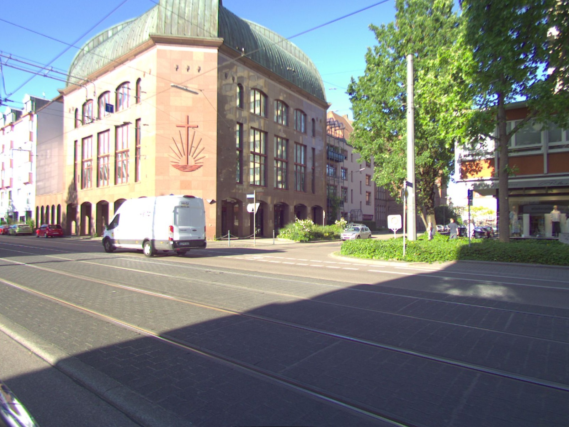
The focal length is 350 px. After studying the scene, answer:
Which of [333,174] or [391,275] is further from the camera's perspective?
[333,174]

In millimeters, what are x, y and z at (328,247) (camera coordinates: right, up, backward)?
(3259, -2437, -26568)

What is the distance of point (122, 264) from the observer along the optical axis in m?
11.9

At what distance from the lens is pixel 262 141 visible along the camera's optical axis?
35.2 meters

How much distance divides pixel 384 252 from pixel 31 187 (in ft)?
165

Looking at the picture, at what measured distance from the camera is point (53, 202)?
139 ft

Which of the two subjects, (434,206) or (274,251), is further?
(434,206)

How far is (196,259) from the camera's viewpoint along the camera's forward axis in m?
15.2

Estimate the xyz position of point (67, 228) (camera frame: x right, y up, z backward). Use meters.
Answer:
(-24.69, -1.70, -40.03)

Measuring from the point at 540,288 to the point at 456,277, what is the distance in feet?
7.03

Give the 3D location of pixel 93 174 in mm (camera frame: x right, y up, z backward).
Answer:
(-19489, 3825, -35909)

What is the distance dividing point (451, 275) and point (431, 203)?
752 inches

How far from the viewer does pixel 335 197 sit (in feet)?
182

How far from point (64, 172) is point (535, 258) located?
44.3m

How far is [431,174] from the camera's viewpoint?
28202 millimetres

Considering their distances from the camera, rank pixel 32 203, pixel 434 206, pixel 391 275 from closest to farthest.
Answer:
pixel 391 275
pixel 434 206
pixel 32 203

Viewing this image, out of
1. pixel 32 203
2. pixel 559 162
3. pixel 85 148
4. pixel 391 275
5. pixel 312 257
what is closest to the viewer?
pixel 391 275

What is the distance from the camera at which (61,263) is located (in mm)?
12143

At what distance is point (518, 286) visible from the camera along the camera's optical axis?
9.00m

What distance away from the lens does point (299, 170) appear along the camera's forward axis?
133ft

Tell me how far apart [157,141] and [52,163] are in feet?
96.0

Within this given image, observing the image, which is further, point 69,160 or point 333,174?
point 333,174

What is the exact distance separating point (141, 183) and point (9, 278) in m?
22.3
